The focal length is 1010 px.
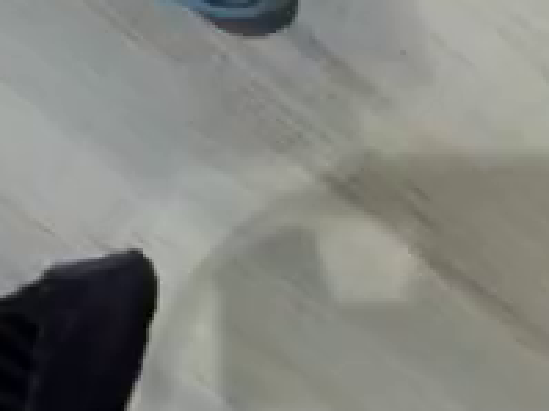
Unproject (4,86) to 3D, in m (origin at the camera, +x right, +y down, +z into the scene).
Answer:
(-0.108, -0.048, 0.420)

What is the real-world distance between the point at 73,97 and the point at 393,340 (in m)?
0.163

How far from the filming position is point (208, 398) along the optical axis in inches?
16.56

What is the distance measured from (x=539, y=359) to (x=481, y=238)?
0.185 feet

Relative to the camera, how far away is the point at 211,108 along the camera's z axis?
414mm

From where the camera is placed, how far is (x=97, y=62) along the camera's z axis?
41.7cm

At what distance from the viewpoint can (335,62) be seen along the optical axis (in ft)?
1.344

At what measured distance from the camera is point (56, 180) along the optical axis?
1.379 ft

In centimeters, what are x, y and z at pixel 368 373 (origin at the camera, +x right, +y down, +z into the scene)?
(3.9, 7.0, 41.5)

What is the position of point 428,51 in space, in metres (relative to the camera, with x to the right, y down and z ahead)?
(0.063, -0.063, 0.407)

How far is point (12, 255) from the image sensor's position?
0.423 meters

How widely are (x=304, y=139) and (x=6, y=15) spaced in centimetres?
12.9

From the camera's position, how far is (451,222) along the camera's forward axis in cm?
41.0

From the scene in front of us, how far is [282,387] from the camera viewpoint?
418 mm

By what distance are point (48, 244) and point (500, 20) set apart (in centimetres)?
20.5

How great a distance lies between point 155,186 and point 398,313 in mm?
112

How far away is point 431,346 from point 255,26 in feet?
0.489

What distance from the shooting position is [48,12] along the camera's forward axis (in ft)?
1.368
